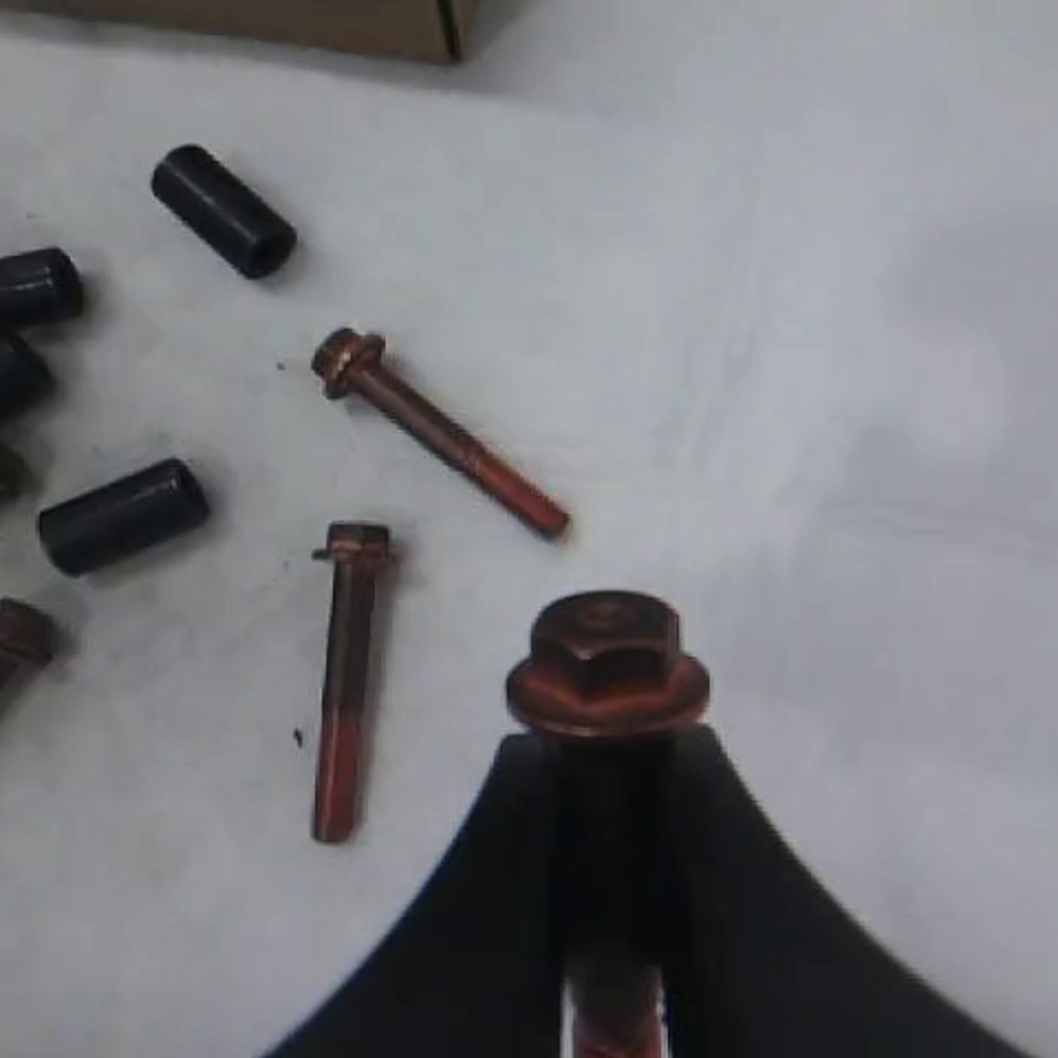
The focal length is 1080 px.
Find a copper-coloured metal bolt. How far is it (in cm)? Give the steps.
Location: (358, 549)
Endpoints: (353, 523), (353, 829)
Size in pixels = 829 - 523 = 306 px
Actual size ≈ 7.0 cm
Distance from the camera = focal length · actual size / size in pixels = 1080 · 7.0 / 306 = 24.7 cm
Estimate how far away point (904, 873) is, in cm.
24.6
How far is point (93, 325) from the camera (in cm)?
26.6
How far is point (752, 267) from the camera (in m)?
0.269
